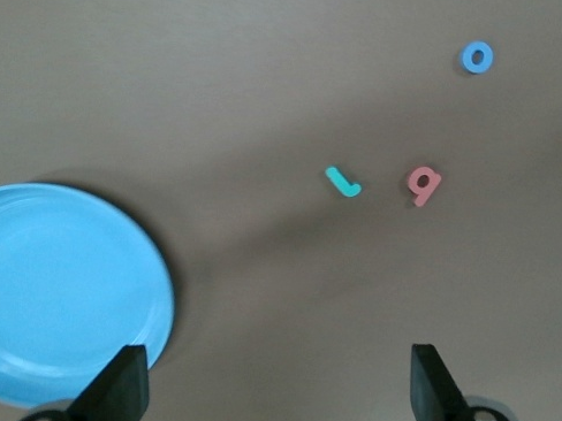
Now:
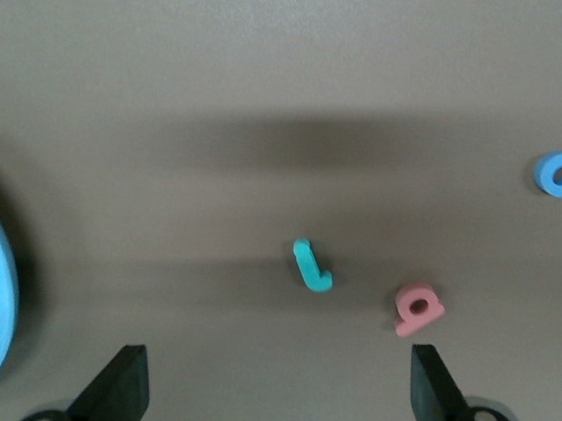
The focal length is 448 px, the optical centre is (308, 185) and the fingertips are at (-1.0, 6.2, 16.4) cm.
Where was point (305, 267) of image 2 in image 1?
[339, 183]
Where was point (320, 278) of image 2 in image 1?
[352, 186]
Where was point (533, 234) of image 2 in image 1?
[477, 104]
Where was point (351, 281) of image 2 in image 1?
[373, 181]
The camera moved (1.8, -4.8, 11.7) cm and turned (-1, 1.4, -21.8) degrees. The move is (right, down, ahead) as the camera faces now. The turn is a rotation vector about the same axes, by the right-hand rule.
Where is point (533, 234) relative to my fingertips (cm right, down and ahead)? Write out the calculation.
Same point in image 1: (477, 104)
Lens distortion: small
Corrected for the turn = (477, 104) rotated by (1, -1.4, 21.8) degrees = (484, 163)
Parallax in y = 163 - 234 = -71 px
Pixels from centre = 163 - 185 = -22 px
Depth = (focal length * move down - pixels from centre * move ahead) / parallax = (448 * (-4.8) - (-22) * 11.7) / (-71) = (-2150.4 - (-257.4)) / (-71) = -1893 / (-71) = 26.7 cm
Right of the camera = (x - centre x) * depth / focal length = (533 - 308) * 26.7 / 448 = 13.4 cm
Down from the camera = (y - centre y) * depth / focal length = (234 - 185) * 26.7 / 448 = 2.9 cm
Offset = (right, down, depth) - fingertips = (13.4, 2.9, 26.7) - (-1.0, 6.2, 16.4) = (14.4, -3.3, 10.3) cm
If I closed now, would that point be between the fingertips? no
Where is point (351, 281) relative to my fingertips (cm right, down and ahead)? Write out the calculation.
Same point in image 1: (373, 181)
Lens distortion: small
Corrected for the turn = (373, 181) rotated by (1, -1.4, 21.8) degrees = (360, 196)
Parallax in y = 196 - 281 = -85 px
Pixels from centre = 196 - 185 = 11 px
Depth = (focal length * move down - pixels from centre * move ahead) / parallax = (448 * (-4.8) - 11 * 11.7) / (-85) = (-2150.4 - 128.7) / (-85) = -2279.1 / (-85) = 26.8 cm
Right of the camera = (x - centre x) * depth / focal length = (351 - 308) * 26.8 / 448 = 2.6 cm
Down from the camera = (y - centre y) * depth / focal length = (281 - 185) * 26.8 / 448 = 5.7 cm
Offset = (right, down, depth) - fingertips = (2.6, 5.7, 26.8) - (-1.0, 6.2, 16.4) = (3.6, -0.5, 10.4) cm
If I closed now, would that point be between the fingertips? no
